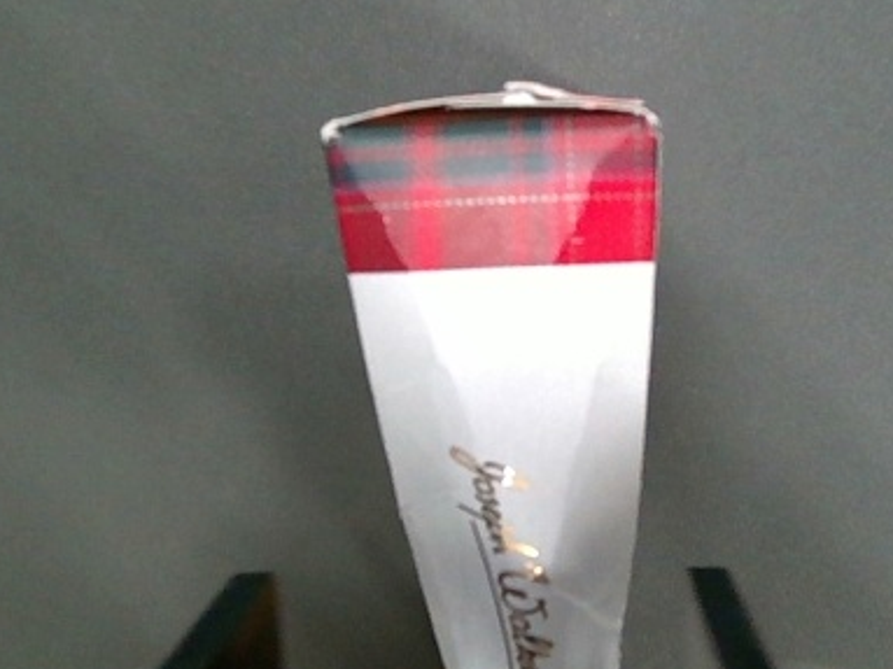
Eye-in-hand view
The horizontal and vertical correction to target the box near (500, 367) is 1 cm right and 5 cm up.
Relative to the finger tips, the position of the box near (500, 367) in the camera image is higher.
